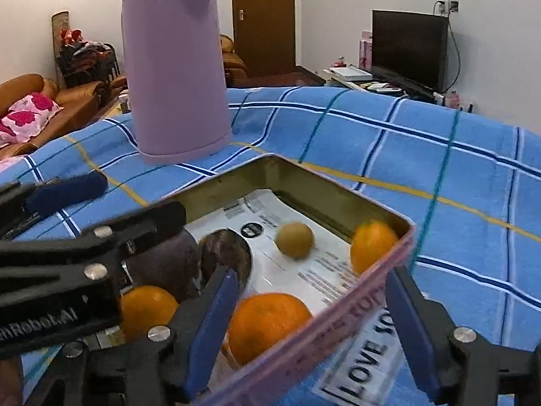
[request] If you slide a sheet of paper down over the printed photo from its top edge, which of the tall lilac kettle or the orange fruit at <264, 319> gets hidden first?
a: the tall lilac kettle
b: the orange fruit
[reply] a
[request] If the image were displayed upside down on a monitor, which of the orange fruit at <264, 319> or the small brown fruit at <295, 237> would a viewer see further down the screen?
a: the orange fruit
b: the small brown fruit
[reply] b
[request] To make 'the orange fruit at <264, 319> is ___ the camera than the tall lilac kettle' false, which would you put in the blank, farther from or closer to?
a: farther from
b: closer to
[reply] a
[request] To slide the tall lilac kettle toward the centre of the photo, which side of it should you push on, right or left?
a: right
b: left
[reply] b
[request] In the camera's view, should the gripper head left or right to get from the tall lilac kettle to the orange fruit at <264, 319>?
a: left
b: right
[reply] b
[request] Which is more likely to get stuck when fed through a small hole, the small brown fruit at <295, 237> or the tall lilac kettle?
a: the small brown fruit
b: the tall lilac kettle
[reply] b
